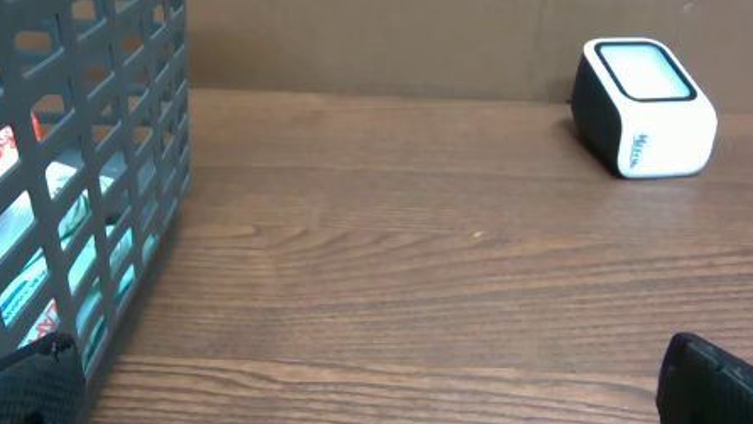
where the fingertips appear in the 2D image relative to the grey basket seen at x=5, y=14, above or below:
below
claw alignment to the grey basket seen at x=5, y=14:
left: 10 centimetres and up: 4 centimetres
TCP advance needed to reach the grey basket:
8 centimetres
